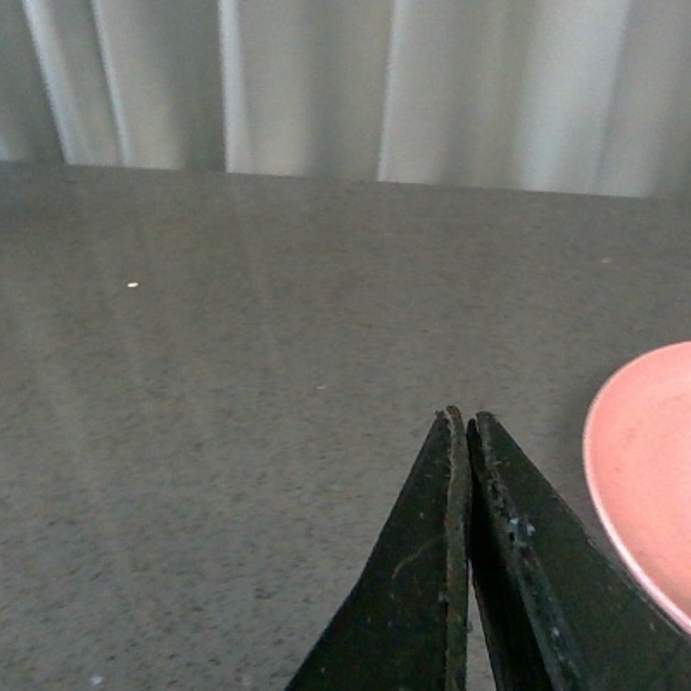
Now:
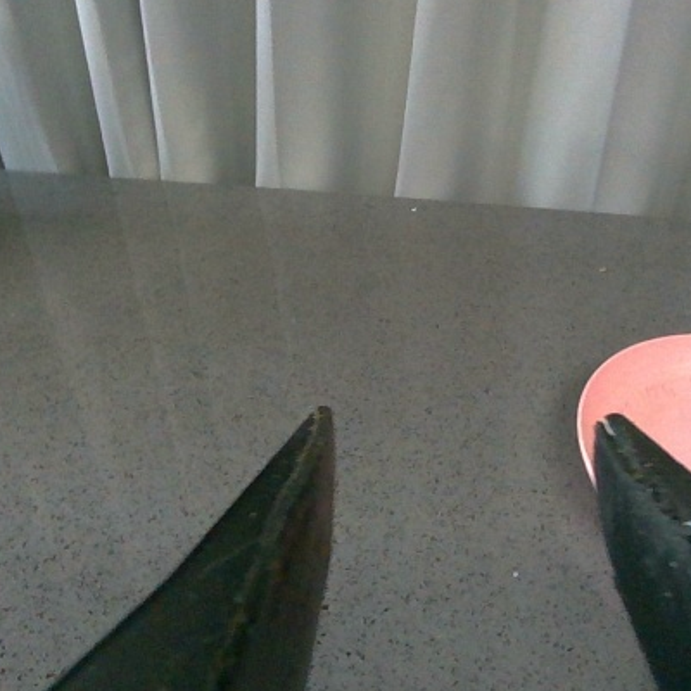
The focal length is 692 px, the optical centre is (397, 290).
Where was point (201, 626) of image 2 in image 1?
on the gripper
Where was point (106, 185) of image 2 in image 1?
[62, 174]
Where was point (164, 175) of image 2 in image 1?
[126, 159]
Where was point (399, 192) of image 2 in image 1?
[384, 173]
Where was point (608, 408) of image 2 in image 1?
[618, 428]
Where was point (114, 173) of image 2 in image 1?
[71, 159]
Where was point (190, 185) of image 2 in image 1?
[154, 172]
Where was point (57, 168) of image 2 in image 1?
[9, 154]
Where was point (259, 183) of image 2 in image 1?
[231, 168]
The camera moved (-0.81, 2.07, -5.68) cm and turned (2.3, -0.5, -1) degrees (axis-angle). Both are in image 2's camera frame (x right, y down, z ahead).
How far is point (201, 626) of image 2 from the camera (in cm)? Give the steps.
Match in image 1: it moves with the camera, so can't triangulate
Estimated depth ≈ 6.1 cm
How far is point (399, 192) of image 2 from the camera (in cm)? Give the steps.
Match in image 1: (384, 173)
Lens distortion: small
With the camera's turn undone = (384, 173) rotated by (-2.3, 0.5, 1) degrees = (392, 201)
Disparity in y = 201 - 192 = 9 px, too small to triangulate
Estimated depth ≈ 75.2 cm
